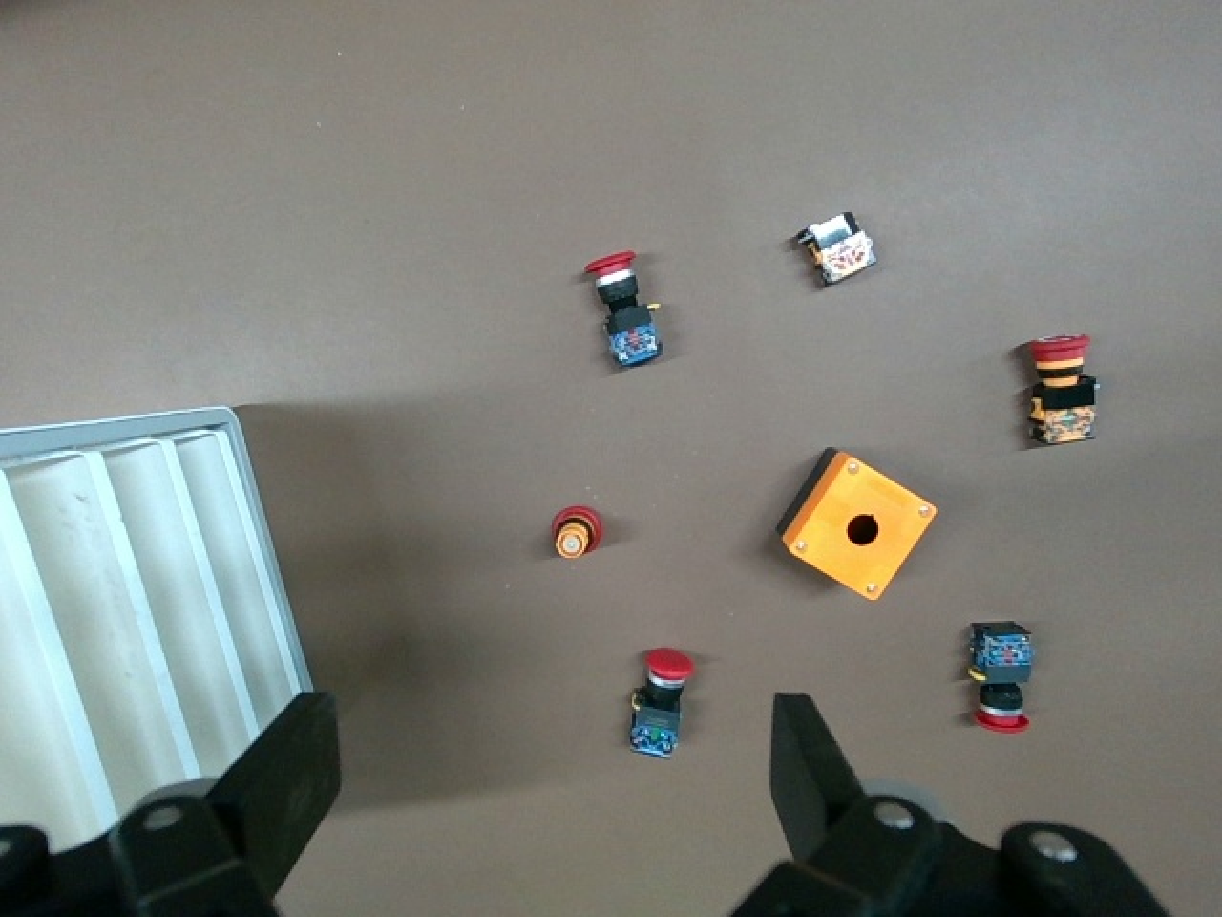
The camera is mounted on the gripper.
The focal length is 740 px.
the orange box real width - 8.2cm
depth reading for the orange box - 50.9cm
